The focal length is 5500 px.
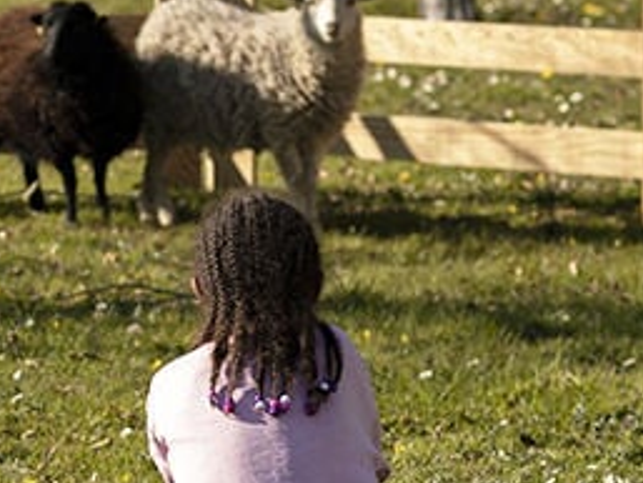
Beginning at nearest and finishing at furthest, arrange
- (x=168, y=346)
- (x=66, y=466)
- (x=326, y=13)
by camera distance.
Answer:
(x=66, y=466) → (x=168, y=346) → (x=326, y=13)

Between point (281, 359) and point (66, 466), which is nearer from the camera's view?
point (281, 359)

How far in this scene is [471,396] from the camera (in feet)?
57.7

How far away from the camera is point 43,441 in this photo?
1654 centimetres

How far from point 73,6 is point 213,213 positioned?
1252cm

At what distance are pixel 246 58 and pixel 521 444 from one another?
6.81 metres

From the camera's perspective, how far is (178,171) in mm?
25505

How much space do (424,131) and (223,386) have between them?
13.6 metres

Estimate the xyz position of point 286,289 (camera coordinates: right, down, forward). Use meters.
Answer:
(-0.07, 0.09, 10.61)

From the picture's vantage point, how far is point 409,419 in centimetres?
1706

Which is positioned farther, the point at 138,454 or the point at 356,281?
the point at 356,281

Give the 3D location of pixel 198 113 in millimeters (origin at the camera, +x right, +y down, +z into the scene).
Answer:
(-518, -540, 23292)

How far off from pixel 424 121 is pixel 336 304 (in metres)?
4.09

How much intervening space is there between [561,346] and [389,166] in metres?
7.35

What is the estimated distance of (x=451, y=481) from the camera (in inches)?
605

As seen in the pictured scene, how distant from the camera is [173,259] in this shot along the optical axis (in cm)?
2186

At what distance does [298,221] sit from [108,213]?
1304 cm

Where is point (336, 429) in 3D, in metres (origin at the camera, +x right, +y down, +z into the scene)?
(0.03, 0.37, 10.74)

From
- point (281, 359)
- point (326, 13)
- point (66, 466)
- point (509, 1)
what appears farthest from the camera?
point (509, 1)

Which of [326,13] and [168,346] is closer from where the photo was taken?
[168,346]

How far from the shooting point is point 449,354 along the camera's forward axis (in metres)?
18.7

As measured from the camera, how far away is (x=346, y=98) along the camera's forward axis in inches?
899

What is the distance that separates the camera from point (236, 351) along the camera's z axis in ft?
35.2
